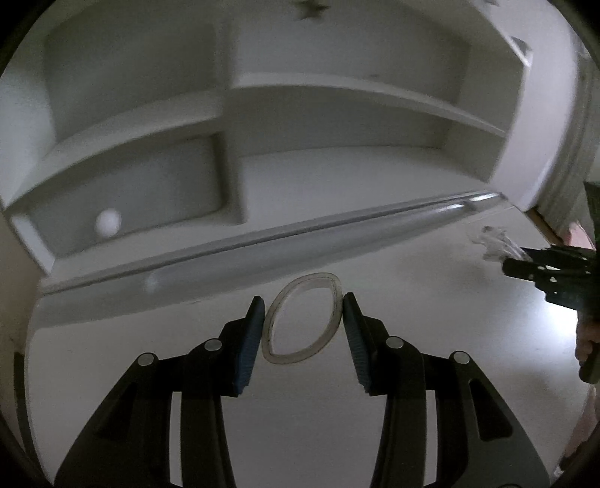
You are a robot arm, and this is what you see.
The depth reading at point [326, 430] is 119 mm.
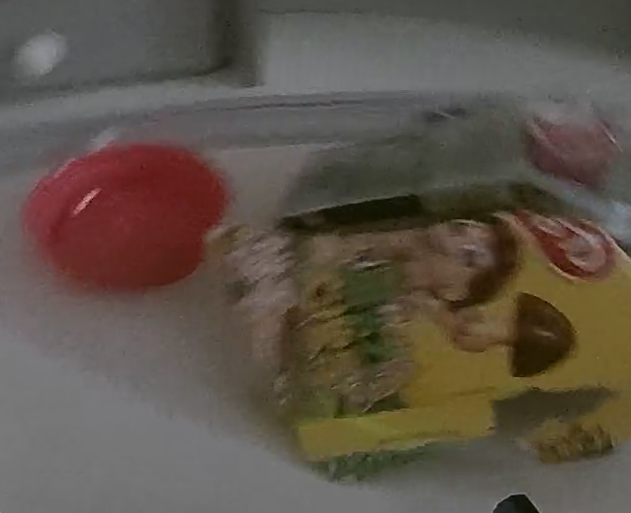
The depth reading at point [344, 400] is 196 mm.
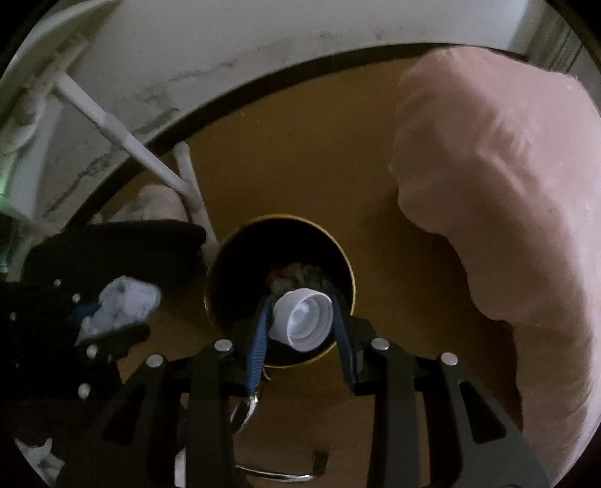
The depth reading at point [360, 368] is 72 mm.
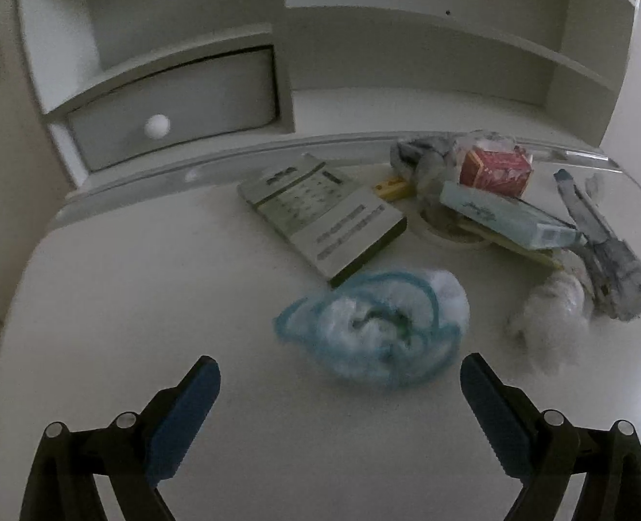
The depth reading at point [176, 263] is 189 mm.
